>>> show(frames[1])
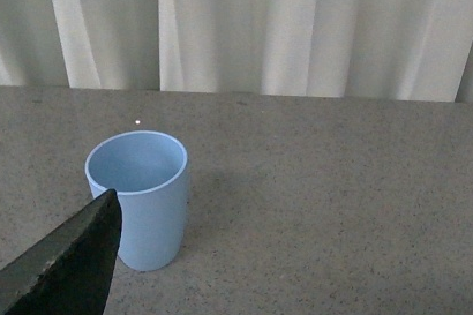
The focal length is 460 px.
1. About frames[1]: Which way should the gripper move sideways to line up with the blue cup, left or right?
left
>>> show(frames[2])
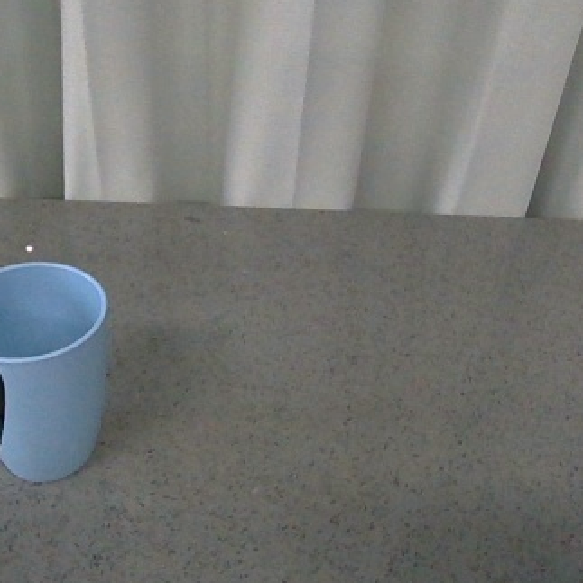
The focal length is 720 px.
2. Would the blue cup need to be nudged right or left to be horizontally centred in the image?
right
